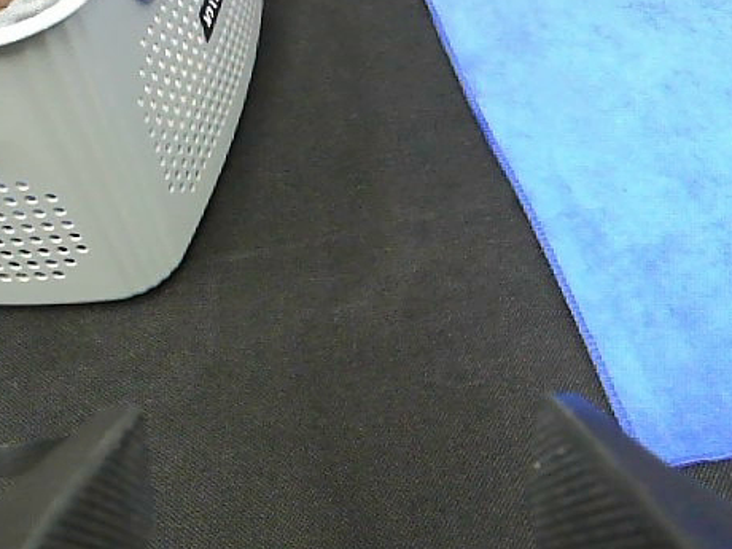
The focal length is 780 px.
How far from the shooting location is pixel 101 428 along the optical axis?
105 millimetres

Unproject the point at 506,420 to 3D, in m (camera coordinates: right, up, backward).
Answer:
(0.068, -0.071, -0.390)

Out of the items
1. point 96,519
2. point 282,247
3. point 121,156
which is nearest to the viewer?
point 96,519

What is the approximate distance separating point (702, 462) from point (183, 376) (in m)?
0.256

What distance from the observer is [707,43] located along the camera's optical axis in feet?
1.809

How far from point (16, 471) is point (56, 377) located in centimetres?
5.3

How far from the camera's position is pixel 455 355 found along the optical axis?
413mm

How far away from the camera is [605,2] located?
1.925 feet

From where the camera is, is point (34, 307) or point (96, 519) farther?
point (34, 307)

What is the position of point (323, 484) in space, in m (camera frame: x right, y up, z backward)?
(-0.020, -0.099, -0.374)

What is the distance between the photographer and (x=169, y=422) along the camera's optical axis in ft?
1.309

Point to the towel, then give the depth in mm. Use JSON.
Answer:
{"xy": [685, 140], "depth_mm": 496}

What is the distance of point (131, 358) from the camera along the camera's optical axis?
0.424 meters

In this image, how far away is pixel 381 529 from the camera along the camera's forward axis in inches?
14.19

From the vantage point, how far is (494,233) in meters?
0.463

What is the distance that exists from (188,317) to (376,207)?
131 millimetres

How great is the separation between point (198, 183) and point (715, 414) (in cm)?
30.0

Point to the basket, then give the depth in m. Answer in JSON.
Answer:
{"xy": [66, 172], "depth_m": 0.357}

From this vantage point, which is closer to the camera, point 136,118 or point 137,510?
point 137,510
